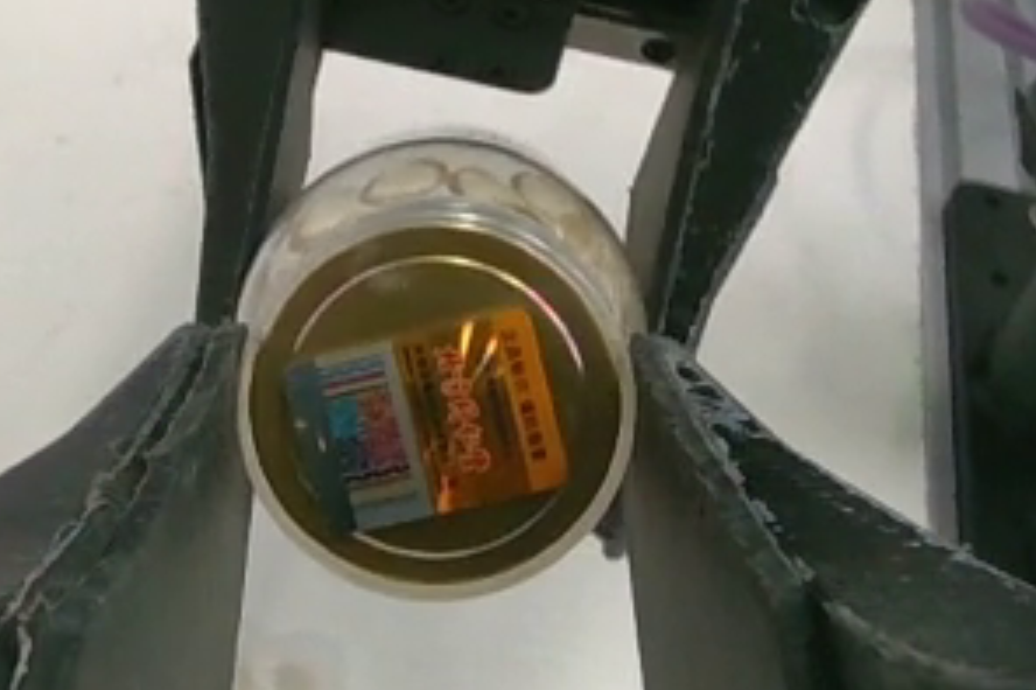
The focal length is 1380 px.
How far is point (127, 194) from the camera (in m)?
0.471
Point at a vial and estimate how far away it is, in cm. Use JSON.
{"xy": [435, 306], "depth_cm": 13.5}
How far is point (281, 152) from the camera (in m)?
0.183
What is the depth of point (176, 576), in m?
0.082
